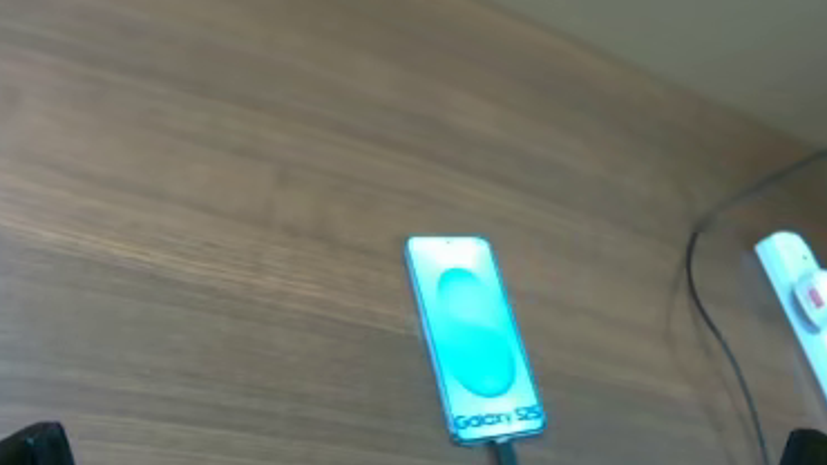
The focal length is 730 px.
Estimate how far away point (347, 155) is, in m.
0.530
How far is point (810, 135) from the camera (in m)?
0.885
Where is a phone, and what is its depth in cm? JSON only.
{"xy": [468, 318], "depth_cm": 48.9}
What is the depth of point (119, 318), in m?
0.389
